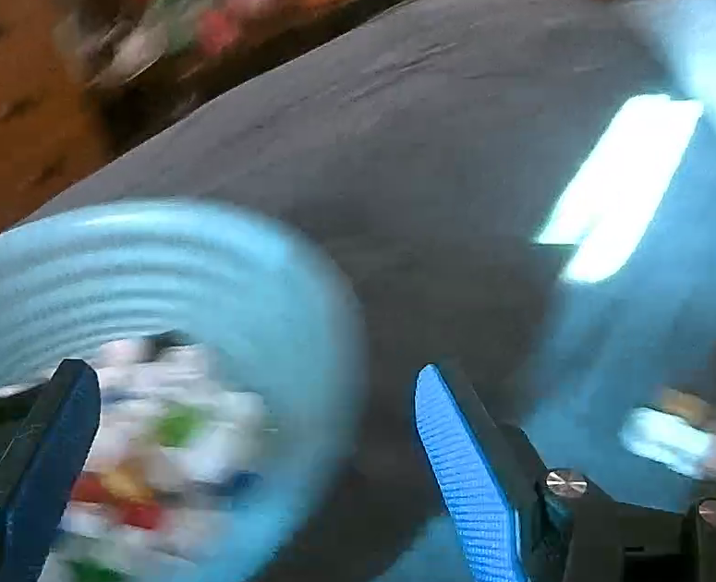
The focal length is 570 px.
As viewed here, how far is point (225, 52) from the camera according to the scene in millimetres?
1388

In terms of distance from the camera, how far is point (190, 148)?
0.71 m

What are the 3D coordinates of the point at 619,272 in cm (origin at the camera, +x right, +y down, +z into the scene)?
(22.6, -1.0, 45.2)

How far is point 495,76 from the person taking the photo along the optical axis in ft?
2.54

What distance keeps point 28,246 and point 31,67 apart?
3.041ft

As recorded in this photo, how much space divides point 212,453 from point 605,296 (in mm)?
322

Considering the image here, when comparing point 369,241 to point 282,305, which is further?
point 369,241

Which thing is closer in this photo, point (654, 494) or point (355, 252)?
point (654, 494)

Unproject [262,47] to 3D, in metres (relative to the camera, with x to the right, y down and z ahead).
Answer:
(-0.249, -0.673, 1.455)

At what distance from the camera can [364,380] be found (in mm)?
397

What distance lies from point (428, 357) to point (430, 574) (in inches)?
6.43

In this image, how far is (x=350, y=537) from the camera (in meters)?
0.31

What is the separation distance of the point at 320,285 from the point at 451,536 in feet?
0.54

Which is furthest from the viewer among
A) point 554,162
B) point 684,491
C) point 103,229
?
point 554,162

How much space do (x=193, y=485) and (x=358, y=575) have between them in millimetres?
109

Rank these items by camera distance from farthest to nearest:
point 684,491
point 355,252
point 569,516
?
point 355,252 → point 684,491 → point 569,516

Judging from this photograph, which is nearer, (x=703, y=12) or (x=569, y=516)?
(x=569, y=516)

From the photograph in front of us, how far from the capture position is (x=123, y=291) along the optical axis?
1.373 ft

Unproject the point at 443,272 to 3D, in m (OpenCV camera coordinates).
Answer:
(0.073, -0.014, 0.477)

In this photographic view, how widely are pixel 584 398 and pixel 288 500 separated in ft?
0.79

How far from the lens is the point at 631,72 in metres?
0.74

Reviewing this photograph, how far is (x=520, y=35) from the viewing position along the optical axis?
889mm

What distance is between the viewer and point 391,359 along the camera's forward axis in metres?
0.41
